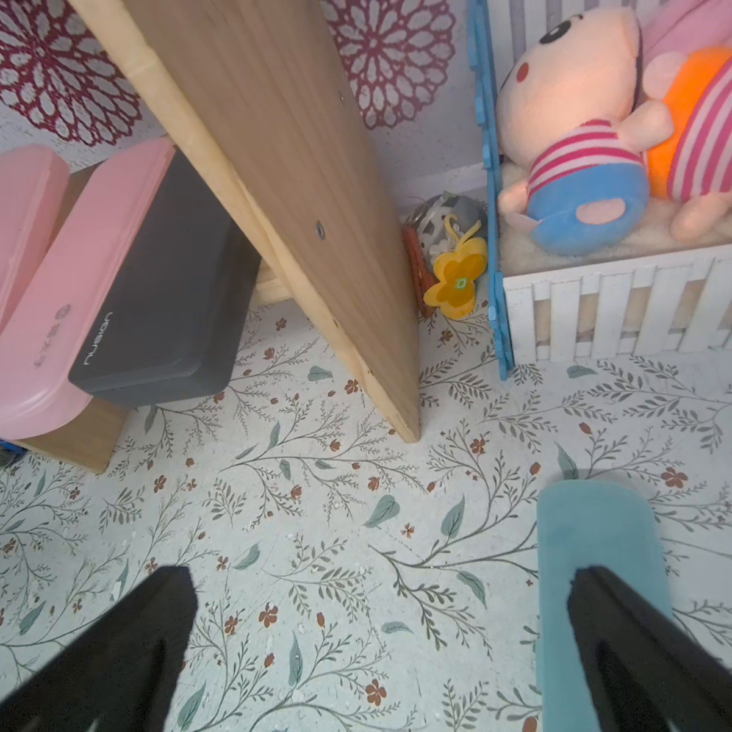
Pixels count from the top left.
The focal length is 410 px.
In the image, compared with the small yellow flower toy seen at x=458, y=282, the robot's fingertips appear lower.
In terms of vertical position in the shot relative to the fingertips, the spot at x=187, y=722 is further down.
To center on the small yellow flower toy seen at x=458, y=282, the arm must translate right.
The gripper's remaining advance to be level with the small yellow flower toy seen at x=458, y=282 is 32.5 centimetres.
